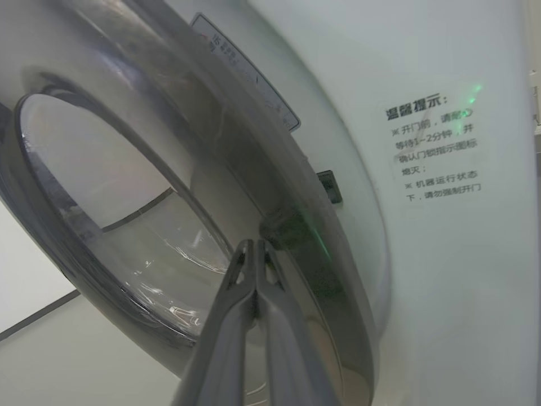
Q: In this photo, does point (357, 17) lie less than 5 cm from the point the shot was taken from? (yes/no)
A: No
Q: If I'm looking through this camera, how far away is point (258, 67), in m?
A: I'd estimate 0.125 m.
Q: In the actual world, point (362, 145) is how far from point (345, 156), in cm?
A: Somewhere around 1.2 cm.
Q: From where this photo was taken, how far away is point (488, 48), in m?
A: It's 0.087 m away.
